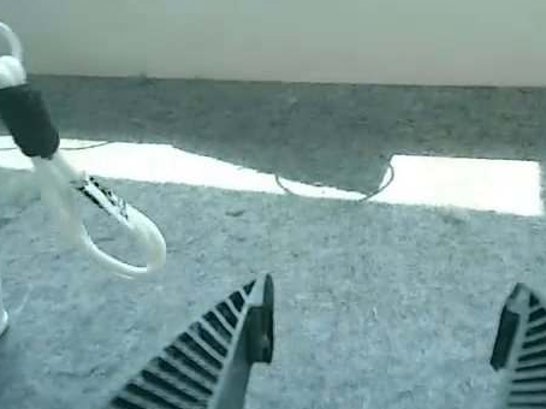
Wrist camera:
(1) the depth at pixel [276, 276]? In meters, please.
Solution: 0.363 m
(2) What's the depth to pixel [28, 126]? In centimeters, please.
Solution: 22.7 cm
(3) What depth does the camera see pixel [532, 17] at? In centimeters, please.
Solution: 44.3 cm
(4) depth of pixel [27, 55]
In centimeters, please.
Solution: 58.7 cm
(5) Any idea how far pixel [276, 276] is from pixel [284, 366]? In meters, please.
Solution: 0.066 m
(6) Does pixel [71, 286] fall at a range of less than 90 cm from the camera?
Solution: yep
